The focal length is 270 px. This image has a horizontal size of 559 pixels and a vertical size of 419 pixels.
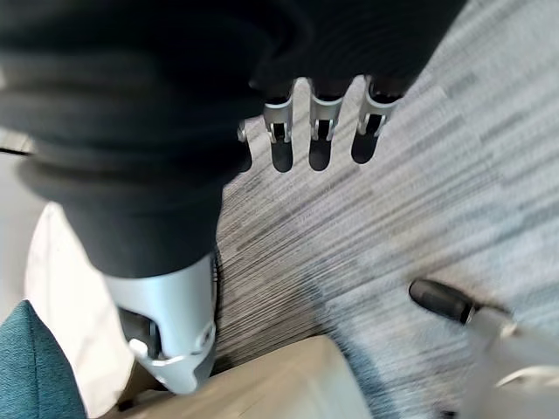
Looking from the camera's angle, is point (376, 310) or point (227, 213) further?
point (227, 213)

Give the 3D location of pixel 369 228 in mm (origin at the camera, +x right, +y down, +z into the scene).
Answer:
(221, 10, 603)

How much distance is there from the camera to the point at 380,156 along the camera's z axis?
59.9 centimetres

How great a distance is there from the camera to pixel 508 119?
0.499 m

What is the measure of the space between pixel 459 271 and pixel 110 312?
69.8 cm

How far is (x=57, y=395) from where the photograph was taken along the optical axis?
0.248m

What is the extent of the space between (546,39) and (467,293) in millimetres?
477

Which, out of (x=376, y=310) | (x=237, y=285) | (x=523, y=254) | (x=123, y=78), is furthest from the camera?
(x=237, y=285)

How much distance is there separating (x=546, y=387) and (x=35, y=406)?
0.452 meters

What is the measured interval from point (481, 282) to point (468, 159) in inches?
9.09

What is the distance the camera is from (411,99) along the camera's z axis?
1.886 ft

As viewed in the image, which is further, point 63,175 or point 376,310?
point 376,310

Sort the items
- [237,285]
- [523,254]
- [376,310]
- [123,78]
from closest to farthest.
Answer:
[123,78]
[523,254]
[376,310]
[237,285]

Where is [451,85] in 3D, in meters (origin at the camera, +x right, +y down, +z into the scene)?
(0.358, -0.273, 0.543)

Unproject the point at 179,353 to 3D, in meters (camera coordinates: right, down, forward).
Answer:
(-0.025, 0.037, 0.078)

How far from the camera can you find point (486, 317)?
47.8cm

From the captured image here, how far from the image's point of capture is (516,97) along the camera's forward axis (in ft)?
1.623

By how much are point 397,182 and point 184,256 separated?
603mm

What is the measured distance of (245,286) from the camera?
0.747 m

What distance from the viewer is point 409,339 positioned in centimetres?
55.9

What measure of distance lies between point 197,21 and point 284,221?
2.166ft

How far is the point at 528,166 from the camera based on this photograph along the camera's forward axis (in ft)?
1.586

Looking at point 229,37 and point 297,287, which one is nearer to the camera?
point 229,37
